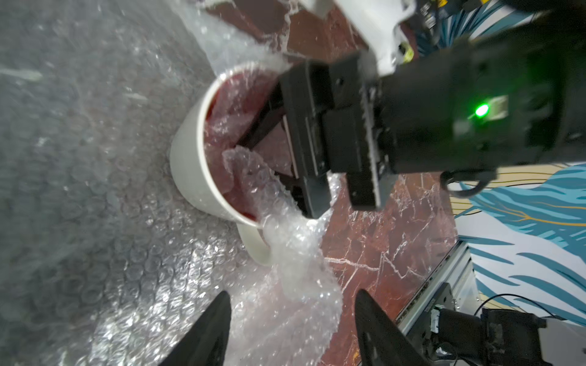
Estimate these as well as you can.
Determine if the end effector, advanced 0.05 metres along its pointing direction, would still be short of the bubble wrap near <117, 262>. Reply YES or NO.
NO.

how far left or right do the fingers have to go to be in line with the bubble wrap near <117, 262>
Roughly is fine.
From here, 0.11 metres left.

